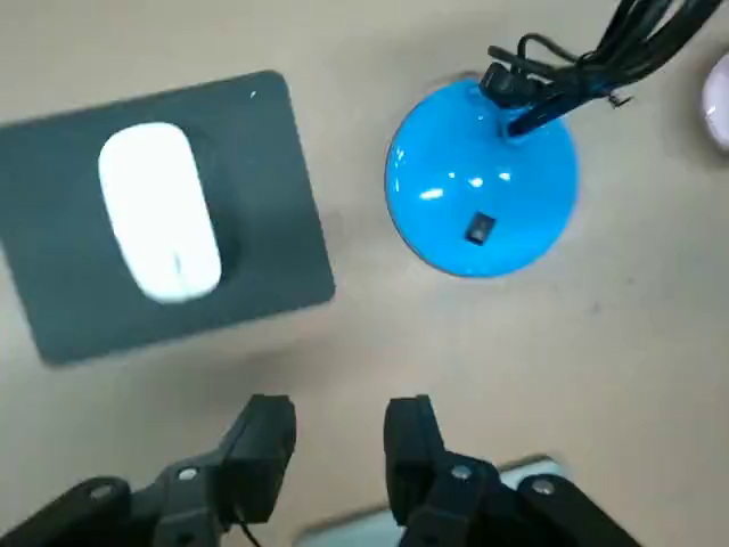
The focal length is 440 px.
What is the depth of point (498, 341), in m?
0.332
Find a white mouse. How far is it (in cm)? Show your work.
Position in the image: (148, 170)
Opposite edges: (135, 125), (181, 301)
Size in pixels = sqrt((181 - 135)**2 + (301 - 125)**2) = 182 px
Real size ~ 11.4 cm
Depth = focal length * real size / size in pixels = 440 * 11.4 / 182 = 27.6 cm
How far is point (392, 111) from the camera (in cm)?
30.7
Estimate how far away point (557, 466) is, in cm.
34.6
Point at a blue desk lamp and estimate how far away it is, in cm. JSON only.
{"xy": [482, 168], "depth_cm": 30.9}
